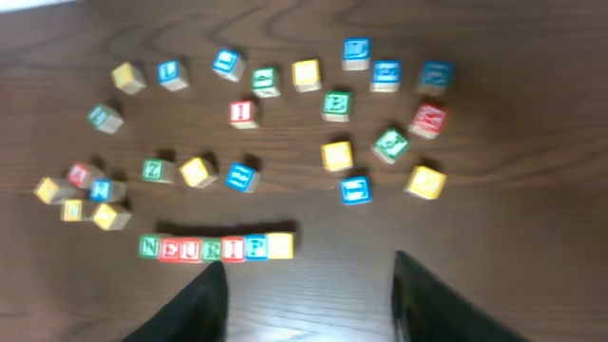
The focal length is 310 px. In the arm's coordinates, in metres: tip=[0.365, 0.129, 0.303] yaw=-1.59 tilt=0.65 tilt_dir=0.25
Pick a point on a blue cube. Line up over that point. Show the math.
Blue cube: at (355, 190)
Spot straight below the gripper: (350, 244)
Offset right in the image ≈ 0.010 m
Offset up in the image ≈ 0.064 m
Image right, in the arm's axes = (cos(yaw), sin(yaw)) = (cos(-1.59), sin(-1.59)) = (-0.019, -1.000)
Image up, in the arm's axes = (-sin(yaw), cos(yaw)) = (1.000, -0.019)
Move = offset right × image right + offset up × image up = 0.010 × (-0.019, -1.000) + 0.064 × (1.000, -0.019) = (0.064, -0.011) m
New position = tip + move = (0.365, 0.129) + (0.064, -0.011) = (0.429, 0.118) m
Length of the move = √(0.064² + (-0.011)²) = 0.065 m
Lined up already (within 0.02 m)? 0.065 ≥ 0.02, so no
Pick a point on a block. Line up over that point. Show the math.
Block: at (427, 180)
Spot straight below the gripper: (350, 244)
Offset right in the image ≈ 0.094 m
Offset up in the image ≈ 0.074 m
Image right, in the arm's axes = (cos(yaw), sin(yaw)) = (cos(-1.59), sin(-1.59)) = (-0.019, -1.000)
Image up, in the arm's axes = (-sin(yaw), cos(yaw)) = (1.000, -0.019)
Move = offset right × image right + offset up × image up = 0.094 × (-0.019, -1.000) + 0.074 × (1.000, -0.019) = (0.072, -0.095) m
New position = tip + move = (0.365, 0.129) + (0.072, -0.095) = (0.437, 0.034) m
Length of the move = √(0.072² + (-0.095)²) = 0.119 m
Lined up already (within 0.02 m)? 0.119 ≥ 0.02, so no
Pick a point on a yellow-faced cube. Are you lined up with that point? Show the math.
Yellow-faced cube: at (336, 152)
Spot straight below the gripper: (350, 244)
Offset right in the image ≈ -0.011 m
Offset up in the image ≈ 0.112 m
Image right, in the arm's axes = (cos(yaw), sin(yaw)) = (cos(-1.59), sin(-1.59)) = (-0.019, -1.000)
Image up, in the arm's axes = (-sin(yaw), cos(yaw)) = (1.000, -0.019)
Move = offset right × image right + offset up × image up = -0.011 × (-0.019, -1.000) + 0.112 × (1.000, -0.019) = (0.112, 0.009) m
New position = tip + move = (0.365, 0.129) + (0.112, 0.009) = (0.477, 0.138) m
Length of the move = √(0.112² + 0.009²) = 0.112 m
Lined up (within 0.02 m)? 0.112 ≥ 0.02, so no
